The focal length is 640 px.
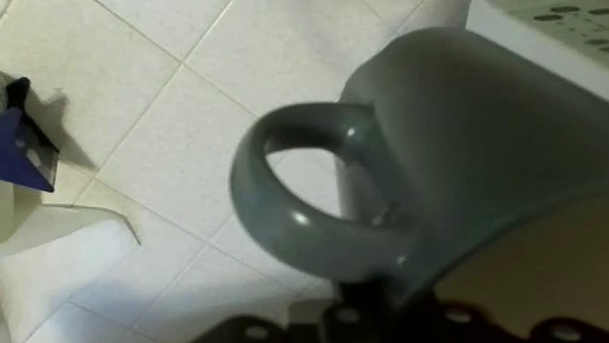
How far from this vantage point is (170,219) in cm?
49.9

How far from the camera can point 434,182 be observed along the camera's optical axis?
141 mm

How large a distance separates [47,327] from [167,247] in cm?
12.6

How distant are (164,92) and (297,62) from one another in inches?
3.78

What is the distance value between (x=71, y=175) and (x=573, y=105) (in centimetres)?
38.2

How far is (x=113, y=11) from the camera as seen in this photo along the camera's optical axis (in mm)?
411

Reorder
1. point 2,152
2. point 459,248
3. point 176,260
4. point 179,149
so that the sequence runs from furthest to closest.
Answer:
point 176,260, point 179,149, point 2,152, point 459,248

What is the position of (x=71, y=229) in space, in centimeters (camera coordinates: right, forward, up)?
(-17.0, 45.6, -4.2)

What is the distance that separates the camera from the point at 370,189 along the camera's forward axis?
0.165 meters

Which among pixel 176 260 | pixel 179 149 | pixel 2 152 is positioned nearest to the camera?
pixel 2 152

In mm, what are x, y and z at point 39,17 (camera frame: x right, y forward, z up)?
(-166, 400, 97)

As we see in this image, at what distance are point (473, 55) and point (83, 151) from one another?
33.4 centimetres

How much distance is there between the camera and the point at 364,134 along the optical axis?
180mm

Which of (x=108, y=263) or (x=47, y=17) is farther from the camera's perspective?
(x=108, y=263)

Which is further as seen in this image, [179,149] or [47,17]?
[179,149]

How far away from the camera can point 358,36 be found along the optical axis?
0.470 m

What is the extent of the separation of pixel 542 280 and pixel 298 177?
32.4cm

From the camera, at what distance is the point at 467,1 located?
48.2cm

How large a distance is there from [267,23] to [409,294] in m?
0.336

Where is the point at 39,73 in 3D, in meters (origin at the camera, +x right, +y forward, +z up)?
(-0.174, 0.416, 0.065)

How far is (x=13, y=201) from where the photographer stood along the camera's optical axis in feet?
1.383

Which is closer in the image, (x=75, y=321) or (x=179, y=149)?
(x=179, y=149)

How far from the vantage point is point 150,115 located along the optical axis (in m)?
0.452
